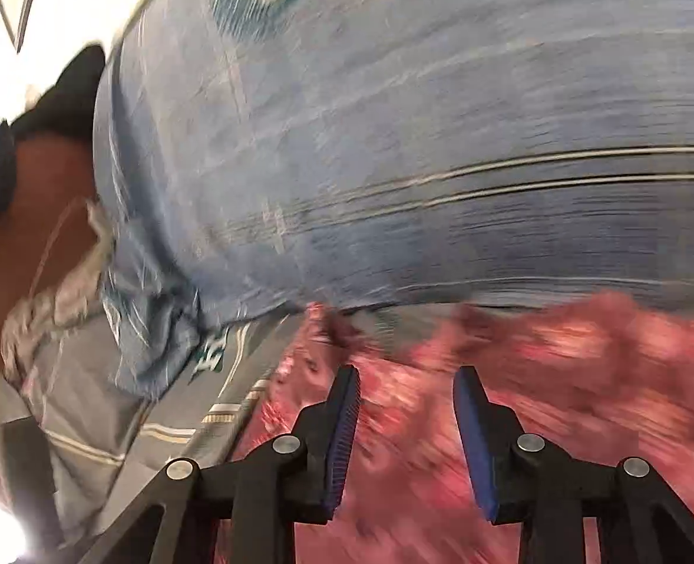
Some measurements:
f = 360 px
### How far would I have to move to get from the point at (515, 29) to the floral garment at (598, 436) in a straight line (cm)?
roughly 21.3 cm

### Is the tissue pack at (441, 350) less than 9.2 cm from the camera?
can't see any tissue pack

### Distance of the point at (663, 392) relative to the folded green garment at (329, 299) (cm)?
not in frame

